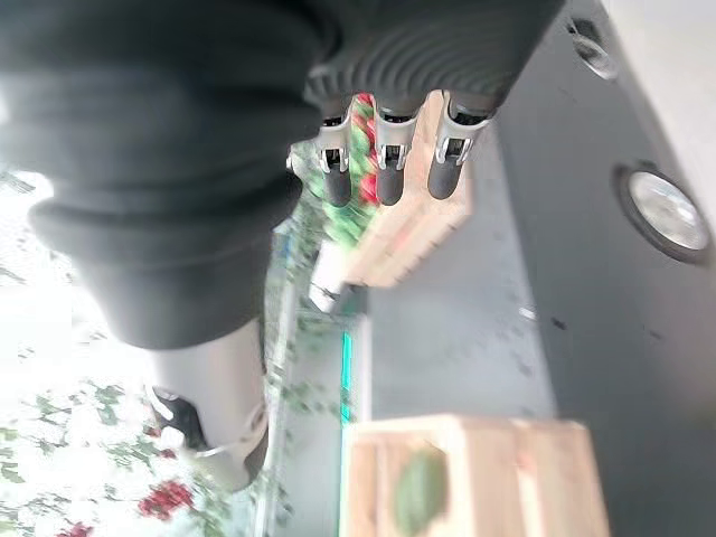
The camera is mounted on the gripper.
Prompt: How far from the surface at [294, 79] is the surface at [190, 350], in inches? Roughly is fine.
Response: 2 inches

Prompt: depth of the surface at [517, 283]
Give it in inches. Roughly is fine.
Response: About 17 inches.

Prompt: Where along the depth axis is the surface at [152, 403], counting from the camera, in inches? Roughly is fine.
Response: Roughly 4 inches.

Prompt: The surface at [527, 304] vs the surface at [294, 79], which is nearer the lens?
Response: The nearer one is the surface at [294, 79].

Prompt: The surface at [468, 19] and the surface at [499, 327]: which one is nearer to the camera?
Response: The surface at [468, 19], it seems.

